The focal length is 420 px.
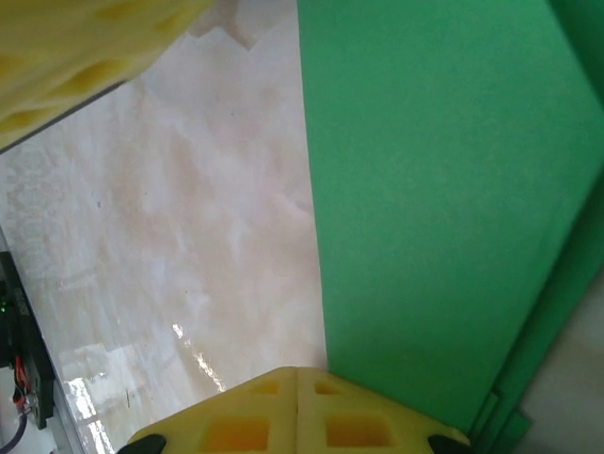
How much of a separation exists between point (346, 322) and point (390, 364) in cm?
1.2

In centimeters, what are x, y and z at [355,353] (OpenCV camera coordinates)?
(1.1, 2.5, 8.2)

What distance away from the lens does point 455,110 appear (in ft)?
0.201

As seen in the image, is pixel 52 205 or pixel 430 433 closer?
pixel 430 433

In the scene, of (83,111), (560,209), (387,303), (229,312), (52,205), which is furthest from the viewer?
(52,205)

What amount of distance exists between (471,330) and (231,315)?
72 mm

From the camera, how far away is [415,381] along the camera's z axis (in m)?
0.073

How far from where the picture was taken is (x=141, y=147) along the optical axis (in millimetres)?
155

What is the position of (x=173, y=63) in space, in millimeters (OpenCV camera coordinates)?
(-40, -51, 131)

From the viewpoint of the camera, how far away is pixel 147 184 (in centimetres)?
15.4

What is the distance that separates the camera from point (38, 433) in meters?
0.372

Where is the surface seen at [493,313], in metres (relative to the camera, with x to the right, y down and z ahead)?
(0.028, 0.013, 0.062)

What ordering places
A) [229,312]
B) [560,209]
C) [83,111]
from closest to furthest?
[560,209], [229,312], [83,111]

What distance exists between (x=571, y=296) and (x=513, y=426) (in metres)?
0.023

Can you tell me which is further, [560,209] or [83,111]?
[83,111]

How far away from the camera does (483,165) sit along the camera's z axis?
6.0 centimetres

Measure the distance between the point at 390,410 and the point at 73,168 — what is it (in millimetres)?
215

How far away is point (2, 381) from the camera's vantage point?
0.569 meters

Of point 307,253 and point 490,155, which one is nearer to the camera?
point 490,155

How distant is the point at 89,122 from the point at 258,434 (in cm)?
17.9

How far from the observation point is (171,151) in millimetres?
138

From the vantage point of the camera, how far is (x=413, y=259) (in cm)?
7.0
